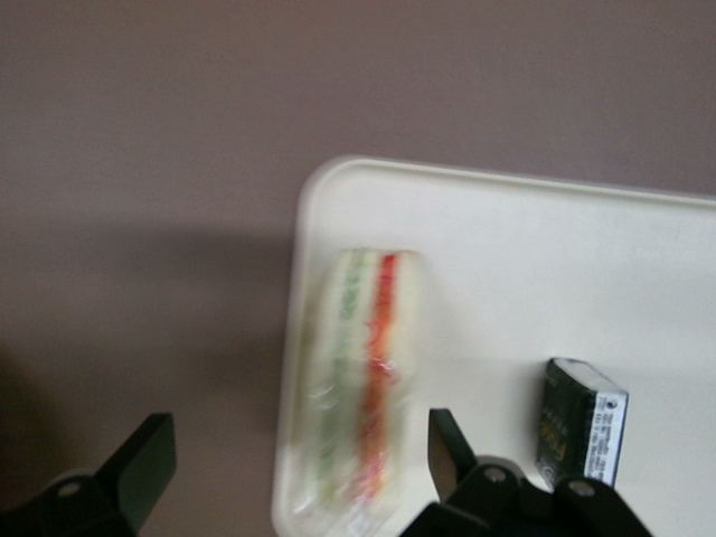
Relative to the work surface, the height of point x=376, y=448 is 7.0 centimetres.
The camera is 27.4 centimetres above the work surface.
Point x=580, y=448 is 6.3 centimetres above the work surface.
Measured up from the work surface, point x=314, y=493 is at 6.7 centimetres.
